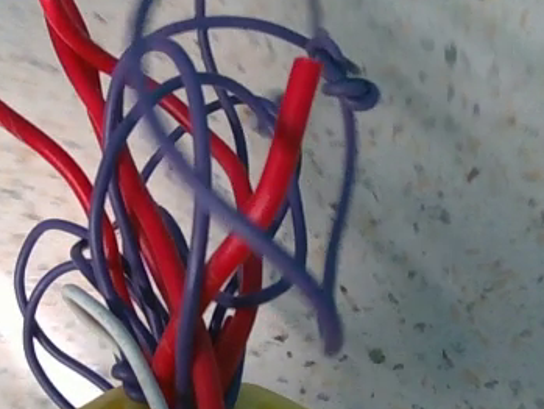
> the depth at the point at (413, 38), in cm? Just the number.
15.4
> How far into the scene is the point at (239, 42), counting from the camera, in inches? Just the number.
6.3
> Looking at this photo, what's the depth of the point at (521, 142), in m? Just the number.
0.149
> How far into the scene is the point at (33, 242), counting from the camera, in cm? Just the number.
16.4
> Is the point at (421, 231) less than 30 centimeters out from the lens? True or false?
true
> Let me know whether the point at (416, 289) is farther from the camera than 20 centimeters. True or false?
false
